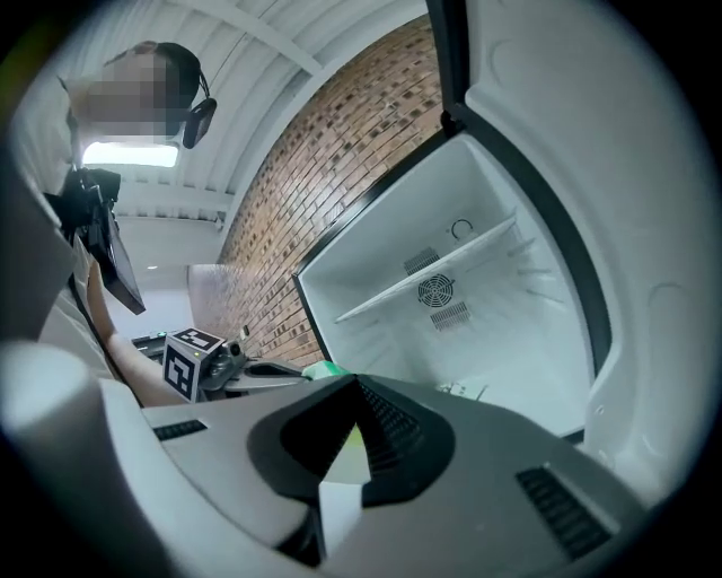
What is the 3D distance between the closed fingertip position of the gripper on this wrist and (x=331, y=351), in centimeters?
22.5

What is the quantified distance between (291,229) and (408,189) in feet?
2.642

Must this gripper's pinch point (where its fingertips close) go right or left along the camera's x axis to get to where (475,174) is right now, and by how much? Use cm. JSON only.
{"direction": "right", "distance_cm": 16.8}

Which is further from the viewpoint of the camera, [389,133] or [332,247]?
[389,133]

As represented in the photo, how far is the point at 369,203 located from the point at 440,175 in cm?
10.7

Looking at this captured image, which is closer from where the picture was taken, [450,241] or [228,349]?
[228,349]

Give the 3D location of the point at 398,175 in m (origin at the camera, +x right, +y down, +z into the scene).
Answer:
(0.056, -0.147, 0.194)

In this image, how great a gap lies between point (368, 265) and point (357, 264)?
3.8 centimetres

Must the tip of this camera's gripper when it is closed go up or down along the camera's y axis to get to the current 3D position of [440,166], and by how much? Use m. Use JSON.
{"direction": "up", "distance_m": 0.209}

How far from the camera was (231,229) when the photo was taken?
140.4 centimetres

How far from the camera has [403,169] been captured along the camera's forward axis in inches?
7.42

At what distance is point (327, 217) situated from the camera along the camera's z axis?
0.718 m

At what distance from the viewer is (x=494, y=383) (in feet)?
0.955

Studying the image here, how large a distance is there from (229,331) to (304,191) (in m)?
1.884

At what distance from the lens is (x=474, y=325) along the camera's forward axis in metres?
0.320

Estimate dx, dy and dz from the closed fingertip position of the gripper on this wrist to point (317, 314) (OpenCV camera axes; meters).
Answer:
(-0.069, -0.002, 0.229)

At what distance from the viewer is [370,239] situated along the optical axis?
298mm

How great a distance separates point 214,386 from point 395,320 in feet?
1.278

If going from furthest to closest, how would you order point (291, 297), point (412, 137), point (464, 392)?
point (291, 297) → point (412, 137) → point (464, 392)

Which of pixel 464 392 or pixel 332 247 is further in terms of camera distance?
pixel 464 392

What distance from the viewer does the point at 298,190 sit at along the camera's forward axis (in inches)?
31.97

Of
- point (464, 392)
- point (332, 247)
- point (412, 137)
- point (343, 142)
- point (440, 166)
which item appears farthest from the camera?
point (343, 142)

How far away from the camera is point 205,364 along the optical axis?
144 mm

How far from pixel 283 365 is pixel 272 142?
1.443 m

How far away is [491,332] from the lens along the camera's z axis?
29.8cm

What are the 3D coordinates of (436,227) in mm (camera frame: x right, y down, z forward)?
(172, -131, 333)

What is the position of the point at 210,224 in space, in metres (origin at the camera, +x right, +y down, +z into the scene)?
(-1.716, -0.766, 1.586)
